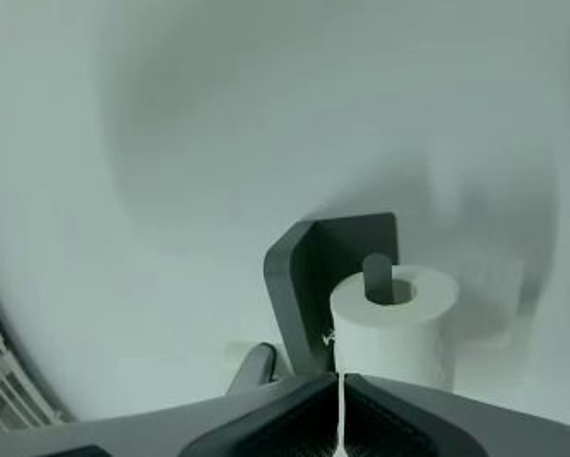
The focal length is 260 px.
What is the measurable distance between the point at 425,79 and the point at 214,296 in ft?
1.049

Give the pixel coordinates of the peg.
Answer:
(377,279)

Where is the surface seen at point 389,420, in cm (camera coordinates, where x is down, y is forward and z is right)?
(5.9, 6.2, 2.9)

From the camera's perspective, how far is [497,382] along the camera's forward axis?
8.92 inches

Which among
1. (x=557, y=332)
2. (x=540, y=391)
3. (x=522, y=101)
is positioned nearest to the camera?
(x=522, y=101)

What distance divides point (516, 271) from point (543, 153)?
0.119 meters

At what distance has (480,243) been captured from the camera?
7.67 inches

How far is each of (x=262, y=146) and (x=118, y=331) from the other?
0.423 m

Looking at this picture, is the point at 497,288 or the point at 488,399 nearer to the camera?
the point at 497,288

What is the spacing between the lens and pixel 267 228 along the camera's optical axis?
0.871ft

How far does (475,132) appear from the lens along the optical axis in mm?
172

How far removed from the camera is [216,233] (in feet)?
0.947

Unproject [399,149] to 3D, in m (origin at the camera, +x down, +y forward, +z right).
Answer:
(-0.069, 0.200, 0.094)

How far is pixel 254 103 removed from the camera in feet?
0.762

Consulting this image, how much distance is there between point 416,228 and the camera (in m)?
0.214

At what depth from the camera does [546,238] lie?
0.548ft

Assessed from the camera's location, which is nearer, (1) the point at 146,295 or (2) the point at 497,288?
(2) the point at 497,288

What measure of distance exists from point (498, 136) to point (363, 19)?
152 millimetres
